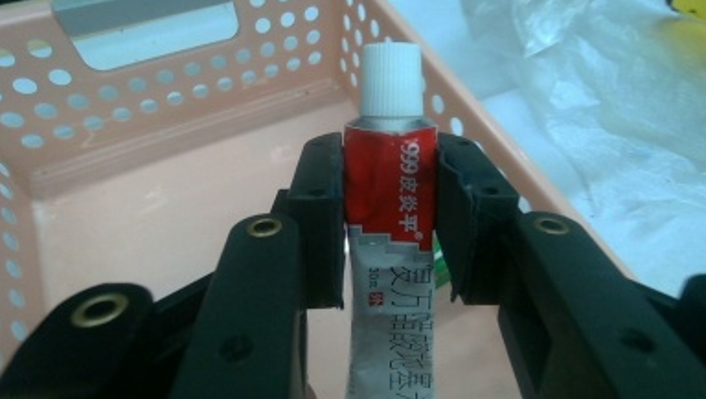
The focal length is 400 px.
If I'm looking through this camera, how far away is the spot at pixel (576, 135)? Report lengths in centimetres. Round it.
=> 26 cm
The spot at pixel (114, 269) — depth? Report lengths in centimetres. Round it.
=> 21 cm
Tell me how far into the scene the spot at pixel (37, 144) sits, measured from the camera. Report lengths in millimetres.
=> 221 mm
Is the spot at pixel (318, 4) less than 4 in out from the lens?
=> nope
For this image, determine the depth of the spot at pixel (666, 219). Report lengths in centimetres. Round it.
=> 23 cm
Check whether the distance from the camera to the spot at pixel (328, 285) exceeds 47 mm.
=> yep
